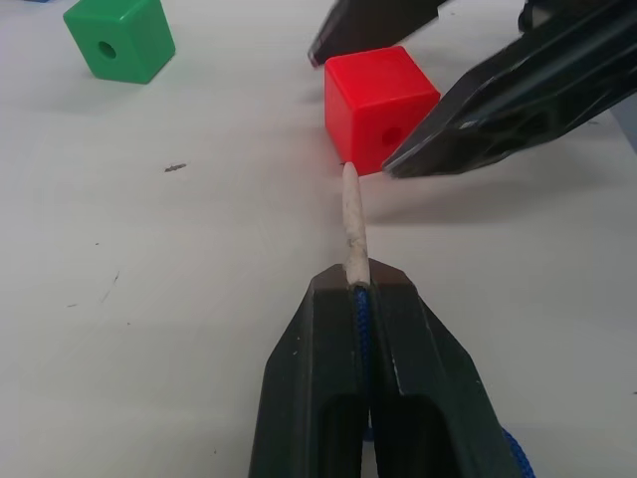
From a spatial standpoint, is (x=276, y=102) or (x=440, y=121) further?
(x=276, y=102)

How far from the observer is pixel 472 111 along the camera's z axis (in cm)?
9.5

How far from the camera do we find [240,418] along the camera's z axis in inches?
3.58

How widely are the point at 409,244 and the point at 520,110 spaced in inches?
1.87

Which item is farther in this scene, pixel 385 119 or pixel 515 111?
pixel 385 119

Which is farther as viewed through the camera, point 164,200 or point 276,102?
point 276,102

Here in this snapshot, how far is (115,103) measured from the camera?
176 mm

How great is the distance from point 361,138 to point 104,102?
0.420 feet

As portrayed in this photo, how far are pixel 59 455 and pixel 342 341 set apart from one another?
76mm

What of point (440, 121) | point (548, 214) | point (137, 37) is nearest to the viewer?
point (440, 121)

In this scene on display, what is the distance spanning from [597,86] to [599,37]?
0.034ft

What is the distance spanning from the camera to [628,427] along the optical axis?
0.087m

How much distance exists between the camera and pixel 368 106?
0.379 feet

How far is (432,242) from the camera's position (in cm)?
11.9

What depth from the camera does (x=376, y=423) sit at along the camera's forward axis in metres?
0.065

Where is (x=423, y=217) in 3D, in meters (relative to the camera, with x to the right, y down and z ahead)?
(0.034, -0.007, 0.125)

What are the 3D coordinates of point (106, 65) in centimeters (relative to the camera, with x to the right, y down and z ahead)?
(-9.7, -7.9, 17.6)

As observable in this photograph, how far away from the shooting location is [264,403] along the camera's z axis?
6.1 centimetres

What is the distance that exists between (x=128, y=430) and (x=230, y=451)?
0.083 ft

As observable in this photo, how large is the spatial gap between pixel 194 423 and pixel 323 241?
0.061m

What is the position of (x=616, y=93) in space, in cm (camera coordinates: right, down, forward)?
(7.4, -3.6, 9.4)

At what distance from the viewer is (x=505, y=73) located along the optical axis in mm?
90

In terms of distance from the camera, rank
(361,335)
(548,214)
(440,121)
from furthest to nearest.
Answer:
(548,214) → (440,121) → (361,335)
